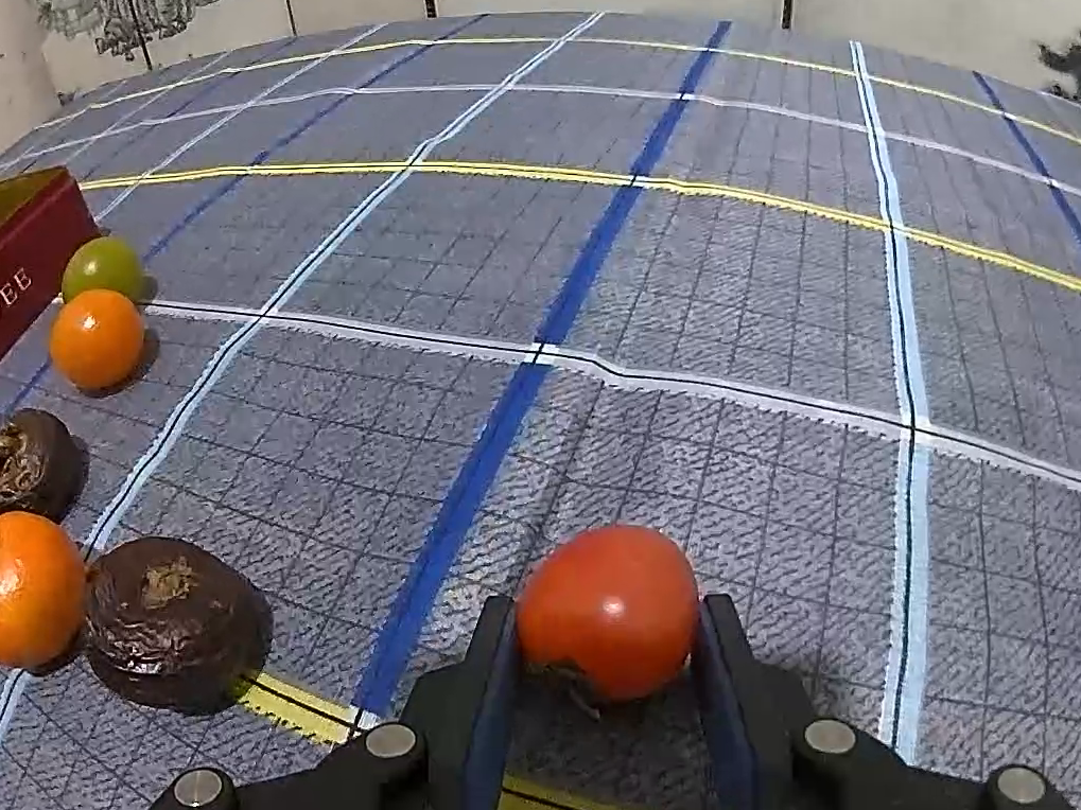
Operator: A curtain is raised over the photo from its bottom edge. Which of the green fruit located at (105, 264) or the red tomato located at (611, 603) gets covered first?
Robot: the red tomato
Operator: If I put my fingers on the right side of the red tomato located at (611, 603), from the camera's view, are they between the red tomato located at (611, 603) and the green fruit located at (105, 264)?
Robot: no
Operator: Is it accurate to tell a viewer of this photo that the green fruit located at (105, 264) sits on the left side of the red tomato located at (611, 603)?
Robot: yes
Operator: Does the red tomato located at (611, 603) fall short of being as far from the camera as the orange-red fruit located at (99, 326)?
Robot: yes
